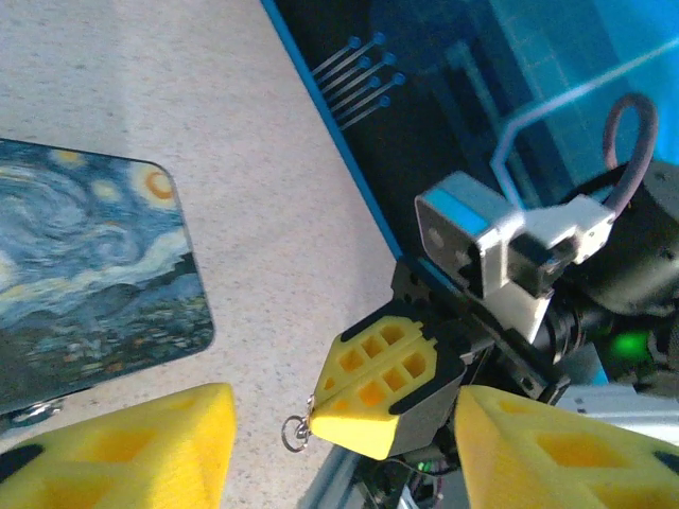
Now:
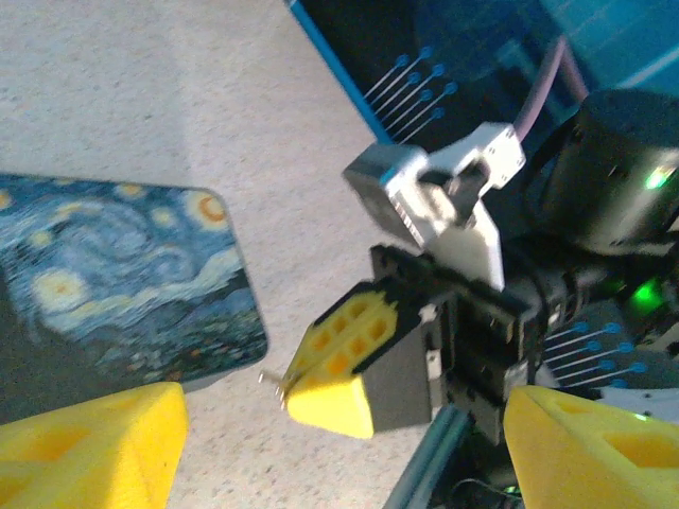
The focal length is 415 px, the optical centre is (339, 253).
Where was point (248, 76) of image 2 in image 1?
[195, 35]
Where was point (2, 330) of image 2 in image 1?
out of view
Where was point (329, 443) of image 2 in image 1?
[261, 428]
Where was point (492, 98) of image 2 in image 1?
[438, 94]
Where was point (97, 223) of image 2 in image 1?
[27, 193]
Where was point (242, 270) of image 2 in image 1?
[190, 254]
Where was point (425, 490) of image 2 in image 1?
[349, 467]
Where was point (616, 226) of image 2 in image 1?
moved
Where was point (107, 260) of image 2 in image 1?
[40, 237]
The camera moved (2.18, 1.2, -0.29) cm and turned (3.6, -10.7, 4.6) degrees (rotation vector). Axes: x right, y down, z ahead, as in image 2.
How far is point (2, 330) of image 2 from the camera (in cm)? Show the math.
Match in image 1: out of view, so can't triangulate
Estimated depth ≈ 18.1 cm
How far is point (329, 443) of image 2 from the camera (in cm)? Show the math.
Match in image 1: (261, 428)
Lens distortion: small
Corrected for the turn = (261, 428) rotated by (-3.6, 10.7, -4.6) degrees = (354, 460)
Disparity in x = 354 - 329 = 25 px
Pixels from centre = 354 - 339 = 15 px
Depth = (focal length · move right - pixels from centre · move ahead) / disparity = (415 · 2.18 - 15 · (-0.29)) / 25 = (904.7 - (-4.35)) / 25 = 909.05 / 25 = 36.4 cm
